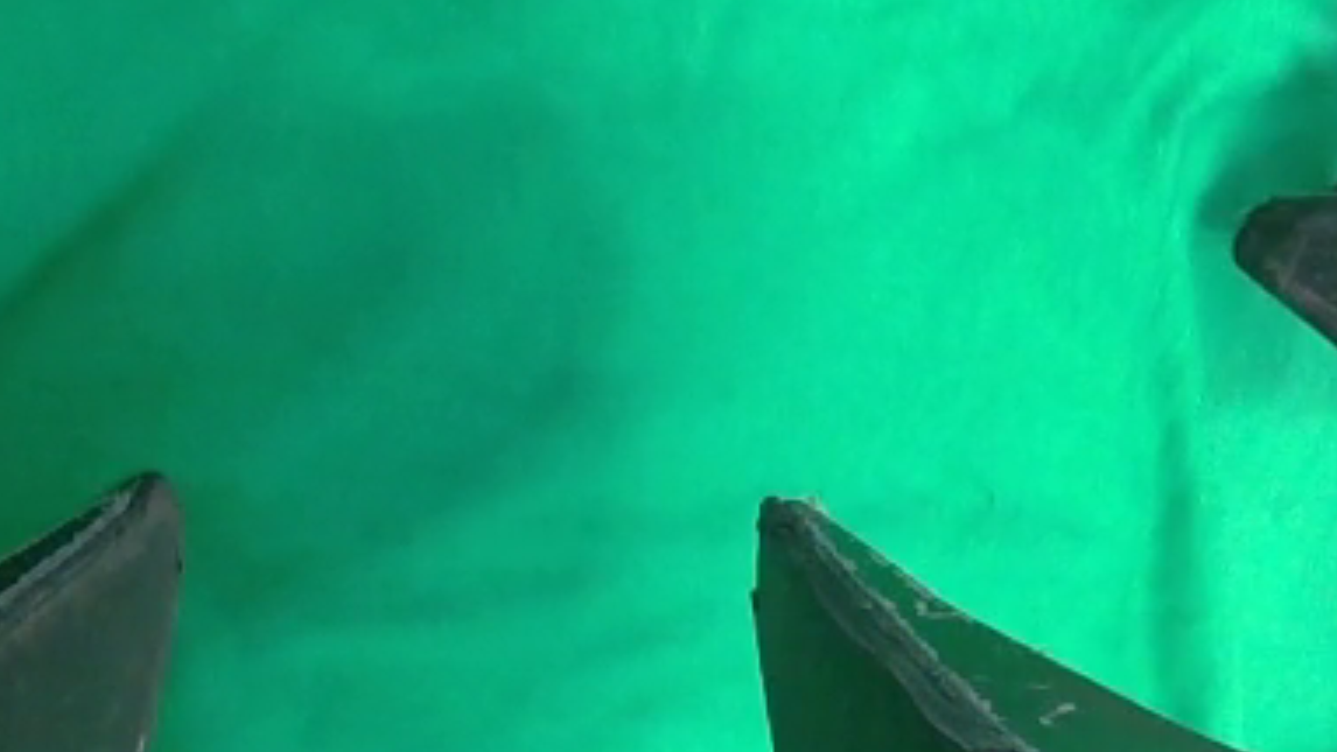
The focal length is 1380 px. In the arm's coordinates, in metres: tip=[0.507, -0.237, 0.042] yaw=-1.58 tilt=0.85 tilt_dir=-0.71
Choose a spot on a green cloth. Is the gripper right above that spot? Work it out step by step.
Green cloth: at (502, 43)
Where the gripper would land: (367, 468)
Gap right in the picture ≈ 0.018 m
Gap up in the picture ≈ 0.049 m
Picture right, in the arm's axes = (cos(yaw), sin(yaw)) = (cos(-1.58), sin(-1.58)) = (-0.009, -1.000)
Picture up, in the arm's axes = (-sin(yaw), cos(yaw)) = (1.000, -0.009)
Move = gap right × picture right + gap up × picture up = 0.018 × (-0.009, -1.000) + 0.049 × (1.000, -0.009) = (0.049, -0.018) m
New position = tip + move = (0.507, -0.237) + (0.049, -0.018) = (0.556, -0.255) m
Length of the move = √(0.049² + (-0.018)²) = 0.052 m
Lined up (within 0.02 m)? 0.052 ≥ 0.02, so no
